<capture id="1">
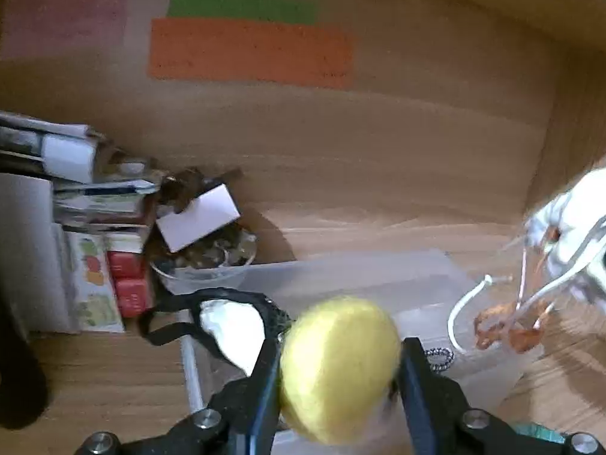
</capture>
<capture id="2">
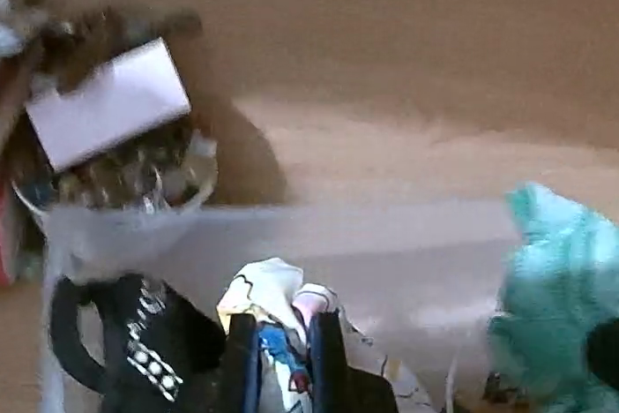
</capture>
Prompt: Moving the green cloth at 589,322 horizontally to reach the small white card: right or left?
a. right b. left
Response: b. left

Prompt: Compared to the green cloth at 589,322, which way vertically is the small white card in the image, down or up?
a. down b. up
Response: b. up

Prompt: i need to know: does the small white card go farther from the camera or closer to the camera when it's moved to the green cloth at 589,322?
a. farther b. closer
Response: b. closer

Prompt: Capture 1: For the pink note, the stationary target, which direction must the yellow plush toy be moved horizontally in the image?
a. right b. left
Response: b. left

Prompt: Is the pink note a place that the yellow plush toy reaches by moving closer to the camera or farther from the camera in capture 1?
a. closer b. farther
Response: b. farther

